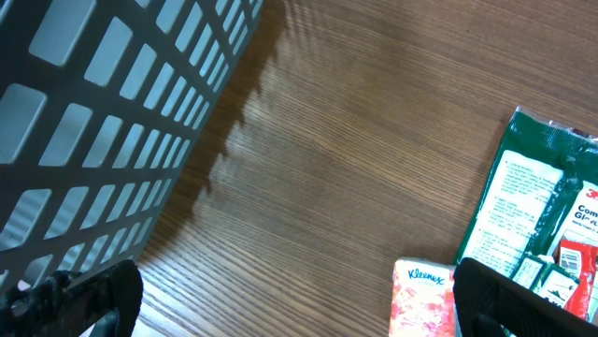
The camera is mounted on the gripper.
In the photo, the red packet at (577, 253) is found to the right of the gripper.
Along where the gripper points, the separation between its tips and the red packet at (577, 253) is 13.7 centimeters.
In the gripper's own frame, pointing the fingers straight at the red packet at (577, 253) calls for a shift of 24.8 centimeters to the right and 11.2 centimeters down.
